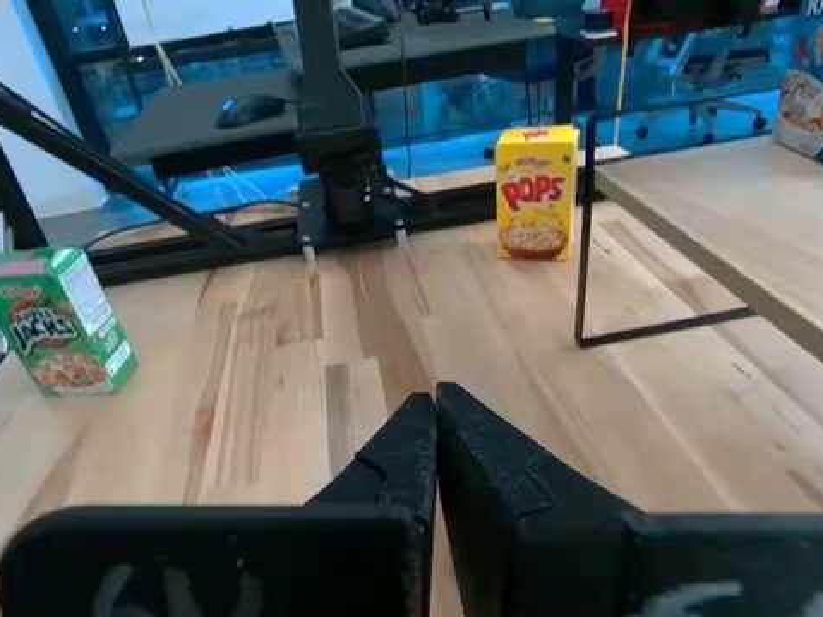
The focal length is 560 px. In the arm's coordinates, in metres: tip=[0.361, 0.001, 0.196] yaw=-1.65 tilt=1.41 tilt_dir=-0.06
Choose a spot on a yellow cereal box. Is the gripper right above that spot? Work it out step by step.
Yellow cereal box: pixel (535, 148)
Spot straight below the gripper: below the image
Gap right in the image ~ 0.118 m
Gap up in the image ~ 0.426 m
Image right, in the arm's axes = (cos(yaw), sin(yaw)) = (cos(-1.65), sin(-1.65)) = (-0.079, -0.997)
Image up, in the arm's axes = (-sin(yaw), cos(yaw)) = (0.997, -0.079)
Move = gap right * image right + gap up * image up = 0.118 * (-0.079, -0.997) + 0.426 * (0.997, -0.079) = (0.415, -0.151) m
Target = tip + move = (0.361, 0.001) + (0.415, -0.151) = (0.776, -0.150) m
Distance to move = sqrt(0.415**2 + (-0.151)**2) = 0.442 m
Lined up (within 0.02 m)? 0.442 >= 0.02, so no
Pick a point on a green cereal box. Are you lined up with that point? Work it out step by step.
Green cereal box: pixel (40, 290)
Spot straight below the gripper: below the image
Gap right in the image ~ -0.282 m
Gap up in the image ~ 0.276 m
Image right, in the arm's axes = (cos(yaw), sin(yaw)) = (cos(-1.65), sin(-1.65)) = (-0.079, -0.997)
Image up, in the arm's axes = (-sin(yaw), cos(yaw)) = (0.997, -0.079)
Move = gap right * image right + gap up * image up = -0.282 * (-0.079, -0.997) + 0.276 * (0.997, -0.079) = (0.297, 0.259) m
Target = tip + move = (0.361, 0.001) + (0.297, 0.259) = (0.658, 0.260) m
Distance to move = sqrt(0.297**2 + 0.259**2) = 0.394 m
Lined up (within 0.02 m)? 0.394 >= 0.02, so no
